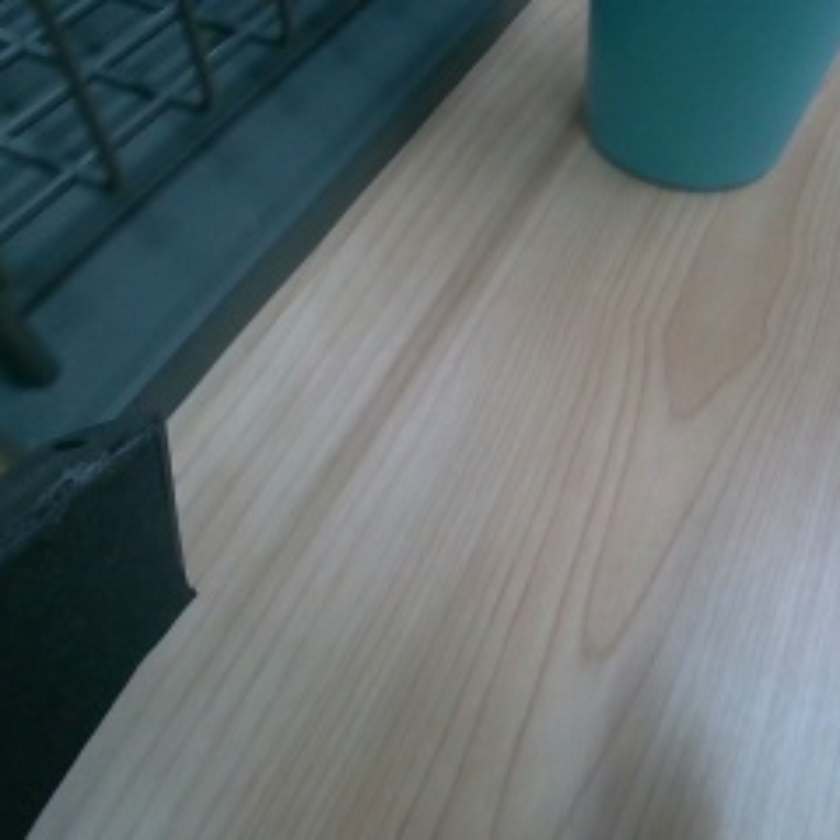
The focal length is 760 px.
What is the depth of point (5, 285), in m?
0.130
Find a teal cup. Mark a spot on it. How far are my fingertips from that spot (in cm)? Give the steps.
Where the fingertips would meet: at (548, 463), depth ≈ 11.2 cm
Teal cup: at (708, 68), depth ≈ 17.9 cm
Ahead = object depth − fingertip depth = 17.9 − 11.2 = 6.7 cm
Right of the fingertips ≈ 4.5 cm
Down from the fingertips ≈ -9.0 cm
Distance = √(ahead² + right² + down²) = √(6.7² + 4.5² + (-9.0)²) = 12.1 cm
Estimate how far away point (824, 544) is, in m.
0.154
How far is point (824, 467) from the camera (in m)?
0.164
